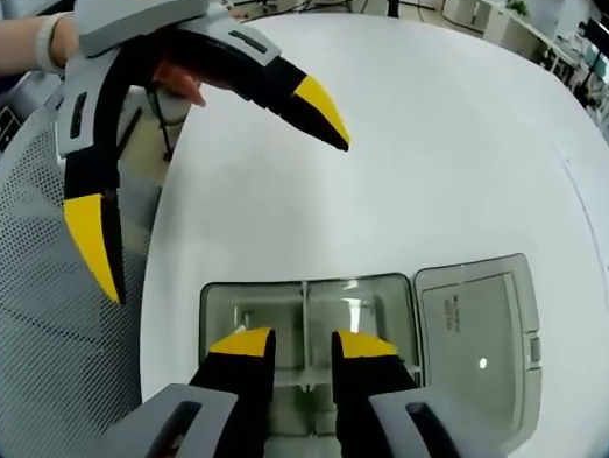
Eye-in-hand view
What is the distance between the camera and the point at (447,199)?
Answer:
About 19.6 cm from the camera.
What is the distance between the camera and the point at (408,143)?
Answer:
About 22.5 cm from the camera.
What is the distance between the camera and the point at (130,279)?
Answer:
About 18.4 cm from the camera.
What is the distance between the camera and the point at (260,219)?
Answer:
About 19.6 cm from the camera.
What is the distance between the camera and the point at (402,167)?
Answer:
About 21.3 cm from the camera.
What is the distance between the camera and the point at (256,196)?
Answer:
About 20.5 cm from the camera.
